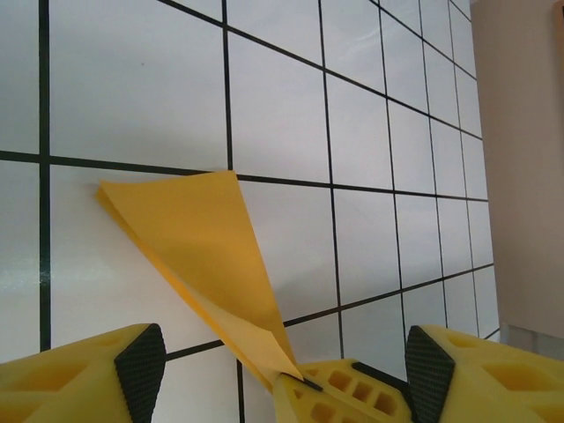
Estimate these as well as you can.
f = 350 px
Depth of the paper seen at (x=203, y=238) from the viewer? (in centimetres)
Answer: 20.2 centimetres
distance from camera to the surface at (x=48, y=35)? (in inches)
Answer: 6.2 inches
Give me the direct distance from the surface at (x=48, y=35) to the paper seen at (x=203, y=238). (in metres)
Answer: 0.122 metres
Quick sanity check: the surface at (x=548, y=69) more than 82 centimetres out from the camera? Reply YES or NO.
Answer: NO
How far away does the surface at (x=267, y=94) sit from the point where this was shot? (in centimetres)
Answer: 24.8 centimetres
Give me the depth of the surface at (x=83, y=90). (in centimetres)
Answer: 16.7 centimetres
